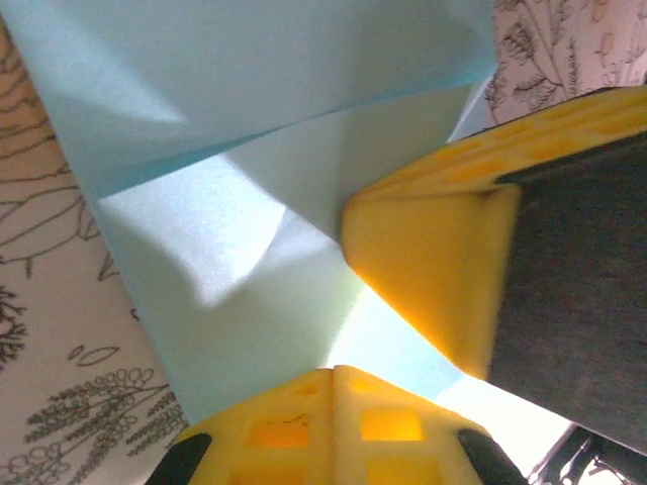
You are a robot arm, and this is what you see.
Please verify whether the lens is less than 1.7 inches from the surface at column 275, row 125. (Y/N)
N
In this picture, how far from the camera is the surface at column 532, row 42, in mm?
Estimated at 110 millimetres.
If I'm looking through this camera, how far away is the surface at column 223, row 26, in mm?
Roughly 61 millimetres.
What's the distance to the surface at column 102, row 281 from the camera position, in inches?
2.5 inches from the camera.
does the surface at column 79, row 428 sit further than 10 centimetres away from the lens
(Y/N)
N
